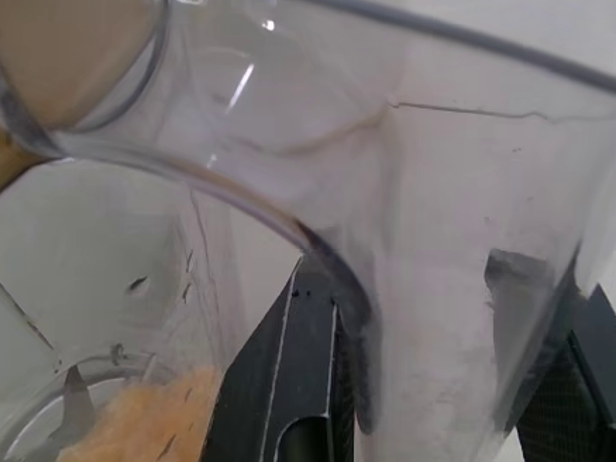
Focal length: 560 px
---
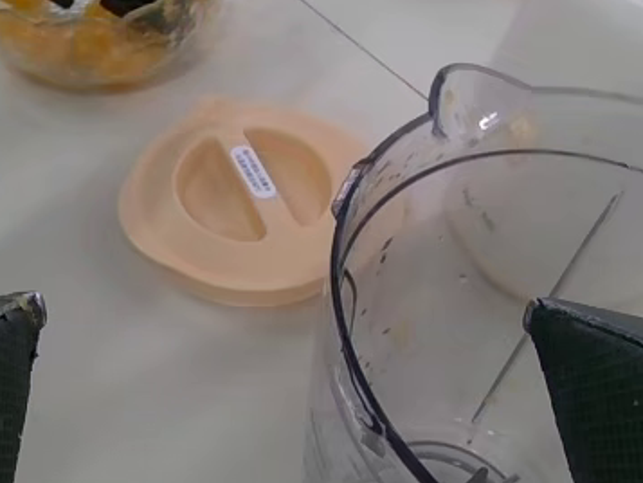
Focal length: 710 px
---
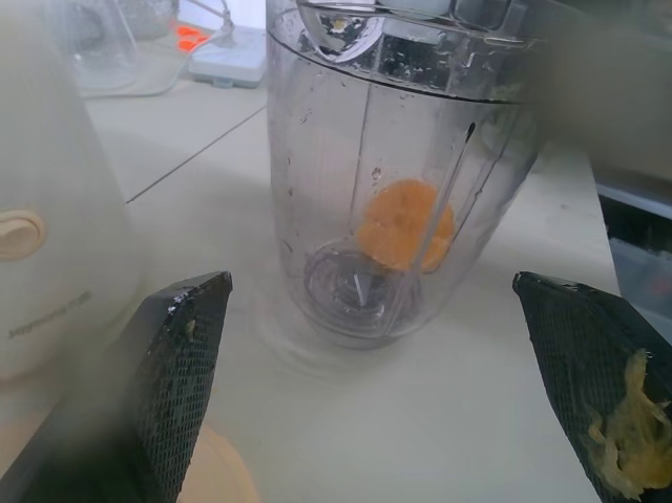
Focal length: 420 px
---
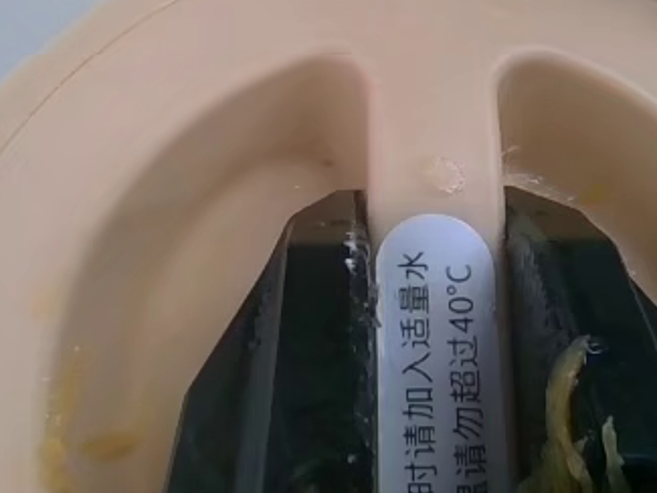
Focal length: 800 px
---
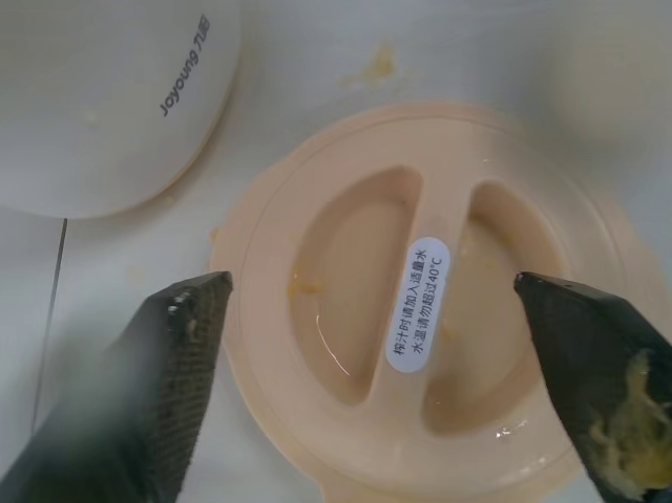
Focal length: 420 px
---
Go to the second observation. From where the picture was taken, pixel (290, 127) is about 39 centimeters away.
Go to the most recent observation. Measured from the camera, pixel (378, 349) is 13 centimeters away.
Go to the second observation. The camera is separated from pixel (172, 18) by 38 centimeters.
